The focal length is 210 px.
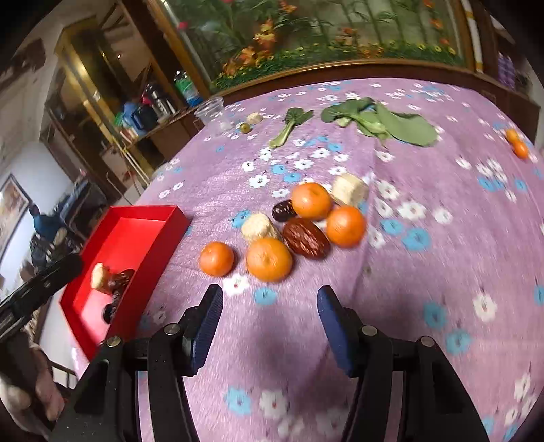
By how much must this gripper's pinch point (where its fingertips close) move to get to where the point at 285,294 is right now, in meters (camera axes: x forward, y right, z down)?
(0.033, 0.012, 0.011)

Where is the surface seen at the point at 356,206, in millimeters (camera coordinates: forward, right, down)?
(180, 81, -26)

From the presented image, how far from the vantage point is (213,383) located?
0.131 m

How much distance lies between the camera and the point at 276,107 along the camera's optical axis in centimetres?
45.8

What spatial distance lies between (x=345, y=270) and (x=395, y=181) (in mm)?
118

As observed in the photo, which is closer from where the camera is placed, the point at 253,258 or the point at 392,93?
the point at 253,258

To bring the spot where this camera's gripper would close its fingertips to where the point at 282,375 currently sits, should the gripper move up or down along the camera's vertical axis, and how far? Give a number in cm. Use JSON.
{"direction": "down", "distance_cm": 6.2}

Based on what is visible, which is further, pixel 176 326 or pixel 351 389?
pixel 351 389

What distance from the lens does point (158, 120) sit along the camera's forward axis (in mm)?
1324

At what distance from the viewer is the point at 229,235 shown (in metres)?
0.228

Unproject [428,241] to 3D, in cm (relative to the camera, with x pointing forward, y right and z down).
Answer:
(13.9, 13.6, 0.6)

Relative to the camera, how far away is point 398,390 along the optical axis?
8.6cm

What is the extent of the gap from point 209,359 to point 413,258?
186mm

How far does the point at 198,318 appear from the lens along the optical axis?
0.276ft

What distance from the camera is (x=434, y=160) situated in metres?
0.185

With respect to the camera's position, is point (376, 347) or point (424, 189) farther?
point (424, 189)

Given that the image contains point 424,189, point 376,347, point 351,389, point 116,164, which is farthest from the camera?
point 116,164

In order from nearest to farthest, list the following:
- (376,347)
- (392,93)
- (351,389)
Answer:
(376,347) < (351,389) < (392,93)

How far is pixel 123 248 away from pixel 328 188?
328 millimetres

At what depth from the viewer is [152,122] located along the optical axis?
4.383ft

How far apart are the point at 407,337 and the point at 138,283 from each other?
260 mm

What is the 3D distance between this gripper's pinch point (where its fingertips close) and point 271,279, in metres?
0.029

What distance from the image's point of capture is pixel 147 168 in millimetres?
1867

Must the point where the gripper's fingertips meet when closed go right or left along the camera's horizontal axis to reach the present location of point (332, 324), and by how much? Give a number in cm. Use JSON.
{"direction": "right", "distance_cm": 2.8}

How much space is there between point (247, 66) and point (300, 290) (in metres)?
1.411

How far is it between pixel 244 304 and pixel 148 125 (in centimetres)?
179.0

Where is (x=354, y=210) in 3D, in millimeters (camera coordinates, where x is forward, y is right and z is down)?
(153, 67, -19)
